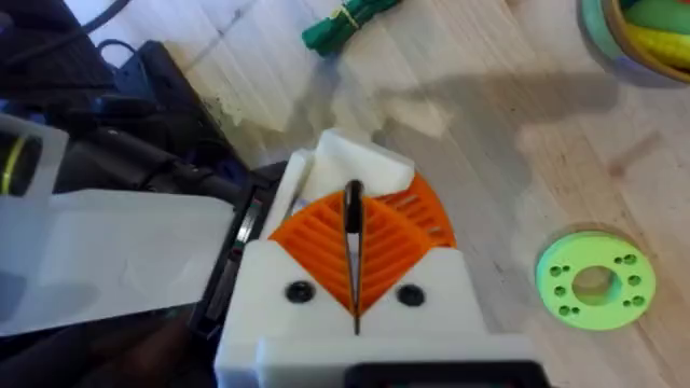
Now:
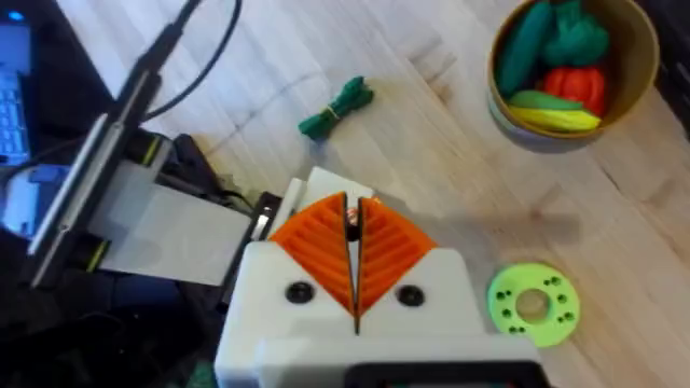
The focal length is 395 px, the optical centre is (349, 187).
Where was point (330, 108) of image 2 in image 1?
[345, 10]
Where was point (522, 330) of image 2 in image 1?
[576, 310]
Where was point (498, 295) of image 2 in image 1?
[552, 270]
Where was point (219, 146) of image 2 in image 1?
[199, 58]
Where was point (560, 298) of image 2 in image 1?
[631, 278]
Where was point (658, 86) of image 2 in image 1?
out of view
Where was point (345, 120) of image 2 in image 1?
[366, 27]
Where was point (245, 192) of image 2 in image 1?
[236, 122]
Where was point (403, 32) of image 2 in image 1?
out of view
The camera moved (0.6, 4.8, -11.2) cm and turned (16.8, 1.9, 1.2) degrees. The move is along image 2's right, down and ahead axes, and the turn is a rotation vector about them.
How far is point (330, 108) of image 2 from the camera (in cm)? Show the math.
Match in image 1: (345, 10)
Lens distortion: small
Without the rotation = (345, 10) rotated by (-16.8, -1.9, -1.2) degrees = (330, 136)
Disparity in y = 136 − 108 = 28 px
Pixels from centre = 136 − 187 = -51 px
Depth = (focal length × move down − pixels from centre × move ahead) / disparity = (395 × 4.8 − (-51) × (-11.2)) / 28 = (1896 − 571.2) / 28 = 1324.8 / 28 = 47.3 cm
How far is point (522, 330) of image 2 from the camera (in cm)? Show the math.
Match in image 1: (576, 310)
Lens distortion: small
Without the rotation = (576, 310) rotated by (-16.8, -1.9, -1.2) degrees = (595, 444)
Disparity in y = 444 − 330 = 114 px
Pixels from centre = 444 − 187 = 257 px
Depth = (focal length × move down − pixels from centre × move ahead) / disparity = (395 × 4.8 − 257 × (-11.2)) / 114 = (1896 − (-2878.4)) / 114 = 4774.4 / 114 = 41.9 cm
